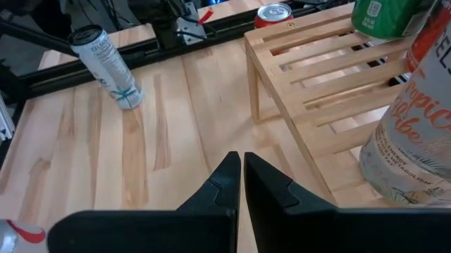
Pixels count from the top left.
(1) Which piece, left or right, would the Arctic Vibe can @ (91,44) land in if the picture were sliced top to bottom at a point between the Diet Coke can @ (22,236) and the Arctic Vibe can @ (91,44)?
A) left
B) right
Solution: B
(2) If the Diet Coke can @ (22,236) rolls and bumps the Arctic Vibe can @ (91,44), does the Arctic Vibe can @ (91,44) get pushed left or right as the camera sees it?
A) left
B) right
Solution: B
